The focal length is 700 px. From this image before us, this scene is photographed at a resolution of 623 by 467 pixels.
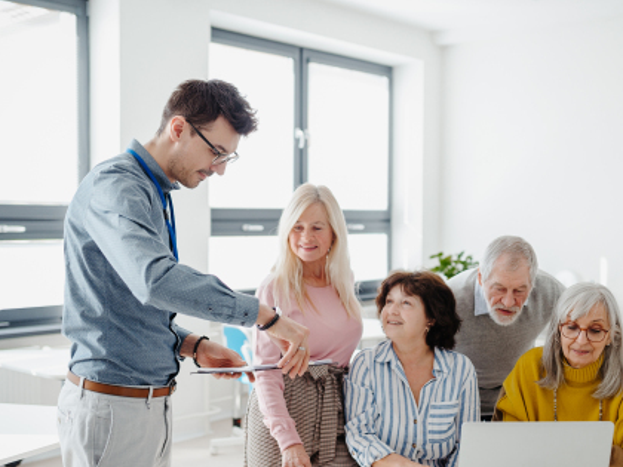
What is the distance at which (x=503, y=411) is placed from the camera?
1.92 meters

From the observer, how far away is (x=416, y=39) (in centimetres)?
633

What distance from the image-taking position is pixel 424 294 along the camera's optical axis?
2086mm

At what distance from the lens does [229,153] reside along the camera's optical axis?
5.58 ft

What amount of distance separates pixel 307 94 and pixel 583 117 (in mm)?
2275

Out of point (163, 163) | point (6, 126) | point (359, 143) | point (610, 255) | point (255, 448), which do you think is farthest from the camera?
point (359, 143)

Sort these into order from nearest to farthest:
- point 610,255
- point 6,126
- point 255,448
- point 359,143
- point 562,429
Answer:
point 562,429 < point 255,448 < point 6,126 < point 610,255 < point 359,143

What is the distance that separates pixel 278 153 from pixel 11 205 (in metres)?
2.18

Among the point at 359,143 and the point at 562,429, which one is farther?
the point at 359,143

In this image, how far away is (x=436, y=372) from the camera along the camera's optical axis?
199 cm

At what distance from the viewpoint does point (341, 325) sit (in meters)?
2.18

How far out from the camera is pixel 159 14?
14.7 feet

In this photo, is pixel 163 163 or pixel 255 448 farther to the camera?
pixel 255 448

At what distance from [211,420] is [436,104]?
3518 millimetres

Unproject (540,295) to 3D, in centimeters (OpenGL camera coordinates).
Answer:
(80, -22, -239)

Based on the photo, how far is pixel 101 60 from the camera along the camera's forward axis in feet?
14.5

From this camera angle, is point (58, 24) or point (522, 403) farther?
point (58, 24)

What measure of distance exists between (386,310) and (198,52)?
313cm

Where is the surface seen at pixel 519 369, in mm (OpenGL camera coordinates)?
(593, -388, -1947)

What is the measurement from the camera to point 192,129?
165 cm

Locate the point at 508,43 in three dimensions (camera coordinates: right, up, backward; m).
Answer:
(1.72, 1.66, -6.07)

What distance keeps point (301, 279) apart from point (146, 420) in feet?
2.47

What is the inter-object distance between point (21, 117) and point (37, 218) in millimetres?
602
